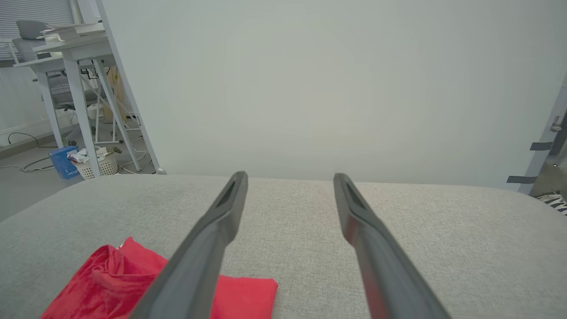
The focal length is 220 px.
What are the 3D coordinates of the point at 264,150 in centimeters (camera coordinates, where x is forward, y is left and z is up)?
(70.0, 5.6, 2.6)

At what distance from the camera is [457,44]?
0.451 m

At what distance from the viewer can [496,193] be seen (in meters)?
0.386

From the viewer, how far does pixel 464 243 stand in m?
0.275

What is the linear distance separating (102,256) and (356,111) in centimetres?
56.6

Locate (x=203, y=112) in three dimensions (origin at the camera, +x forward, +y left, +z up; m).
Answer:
(0.711, 0.256, 0.151)

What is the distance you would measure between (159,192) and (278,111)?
1.203 feet

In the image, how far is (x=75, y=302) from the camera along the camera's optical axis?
0.633 feet

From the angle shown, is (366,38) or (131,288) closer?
(131,288)

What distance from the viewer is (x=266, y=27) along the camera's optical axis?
54.8 cm

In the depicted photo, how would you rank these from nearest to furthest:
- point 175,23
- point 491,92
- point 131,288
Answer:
point 131,288 < point 491,92 < point 175,23

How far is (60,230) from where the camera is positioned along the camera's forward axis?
369 mm

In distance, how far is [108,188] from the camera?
0.503 metres

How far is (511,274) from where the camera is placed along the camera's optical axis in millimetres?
229

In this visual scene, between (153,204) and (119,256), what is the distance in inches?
8.02

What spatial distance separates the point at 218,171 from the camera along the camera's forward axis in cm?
80.0

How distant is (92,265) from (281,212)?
0.244m

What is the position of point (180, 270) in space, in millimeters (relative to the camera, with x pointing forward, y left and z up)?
(60, 28, -31)

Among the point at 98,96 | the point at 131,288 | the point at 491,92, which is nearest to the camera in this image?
the point at 131,288

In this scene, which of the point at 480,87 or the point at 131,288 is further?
the point at 480,87

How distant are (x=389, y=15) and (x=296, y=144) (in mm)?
383

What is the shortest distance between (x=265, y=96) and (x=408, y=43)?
1.215 ft

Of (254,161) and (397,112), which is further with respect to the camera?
(254,161)
